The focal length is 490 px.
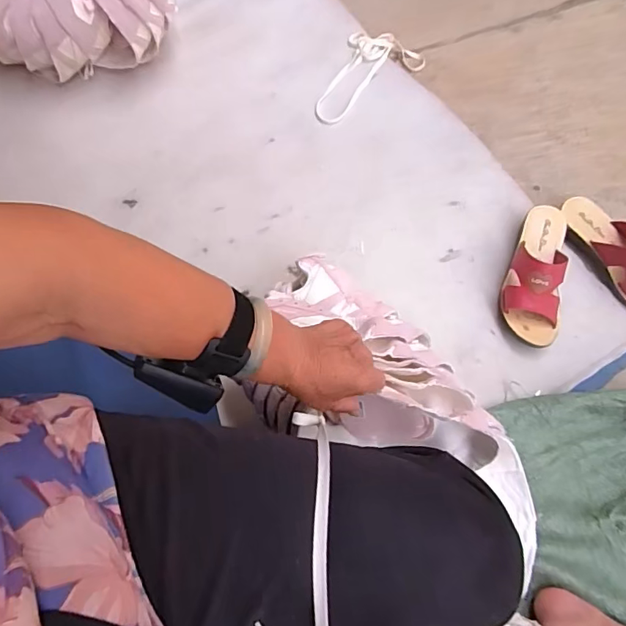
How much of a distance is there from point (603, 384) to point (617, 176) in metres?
0.369

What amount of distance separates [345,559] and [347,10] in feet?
3.344

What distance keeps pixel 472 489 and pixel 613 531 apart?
44.7 centimetres

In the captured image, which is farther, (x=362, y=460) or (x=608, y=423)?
(x=608, y=423)

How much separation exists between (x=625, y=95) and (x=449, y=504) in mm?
914

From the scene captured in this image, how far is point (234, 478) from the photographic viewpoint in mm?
329

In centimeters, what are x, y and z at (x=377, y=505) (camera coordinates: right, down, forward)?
(4.3, 13.0, 32.7)

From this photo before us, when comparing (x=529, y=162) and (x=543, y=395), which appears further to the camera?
(x=529, y=162)

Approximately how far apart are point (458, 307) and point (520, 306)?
9.4cm

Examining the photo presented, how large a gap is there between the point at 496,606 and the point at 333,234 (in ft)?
2.021

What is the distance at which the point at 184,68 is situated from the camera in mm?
966

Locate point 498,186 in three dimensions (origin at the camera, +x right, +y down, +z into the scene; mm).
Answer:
(317, -217, 830)

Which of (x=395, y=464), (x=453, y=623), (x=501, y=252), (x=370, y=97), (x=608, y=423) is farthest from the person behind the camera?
(x=370, y=97)

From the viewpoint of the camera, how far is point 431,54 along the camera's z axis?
3.116 feet

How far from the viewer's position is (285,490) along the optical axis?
32.6cm

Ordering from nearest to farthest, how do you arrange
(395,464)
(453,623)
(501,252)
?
(453,623) → (395,464) → (501,252)

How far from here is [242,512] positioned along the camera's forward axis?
31.3 centimetres

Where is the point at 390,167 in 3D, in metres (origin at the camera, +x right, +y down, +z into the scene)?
(0.138, -0.257, 0.858)

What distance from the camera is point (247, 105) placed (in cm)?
93.5

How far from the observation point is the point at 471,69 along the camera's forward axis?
36.57 inches

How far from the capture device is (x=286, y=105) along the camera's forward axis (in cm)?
92.4

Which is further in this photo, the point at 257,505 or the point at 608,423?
the point at 608,423

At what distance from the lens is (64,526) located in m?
0.271
